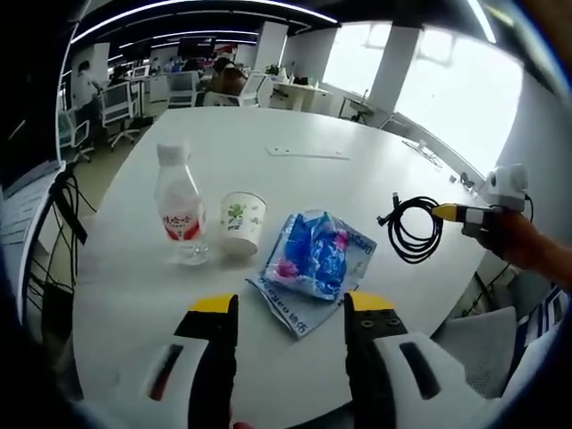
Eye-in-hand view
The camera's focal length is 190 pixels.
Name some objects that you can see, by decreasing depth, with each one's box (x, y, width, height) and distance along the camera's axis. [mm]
1. white office chair: [257, 76, 16, 32], 2493 mm
2. white office chair: [204, 74, 63, 33], 2056 mm
3. white office chair: [167, 71, 32, 37], 1788 mm
4. white paper cup: [221, 191, 45, 66], 252 mm
5. blue plastic package: [262, 212, 87, 89], 248 mm
6. clear plastic bottle: [155, 144, 53, 121], 159 mm

